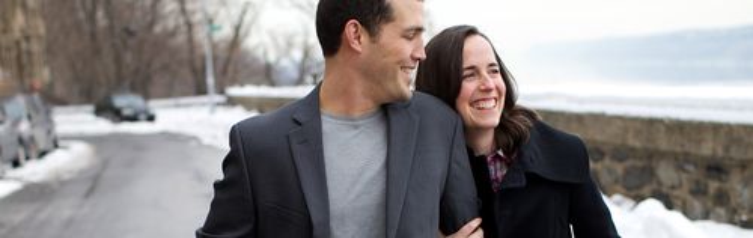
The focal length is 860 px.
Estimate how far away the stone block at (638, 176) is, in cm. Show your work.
Edges: (622, 177), (653, 177)
True size: about 26.5 cm
Size in the image = 653 - 622 = 31 px
Depth = focal length * true size / size in the image = 860 * 26.5 / 31 = 735.2 cm
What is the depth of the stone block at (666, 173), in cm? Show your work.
Edges: (662, 160), (675, 185)
True size: about 22.9 cm
Size in the image = sqrt((675 - 662)^2 + (185 - 160)^2) = 28 px
Depth = focal length * true size / size in the image = 860 * 22.9 / 28 = 703.4 cm
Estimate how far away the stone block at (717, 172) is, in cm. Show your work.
Edges: (705, 171), (728, 171)
True size: about 17.3 cm
Size in the image = 728 - 705 = 23 px
Depth = focal length * true size / size in the image = 860 * 17.3 / 23 = 646.9 cm
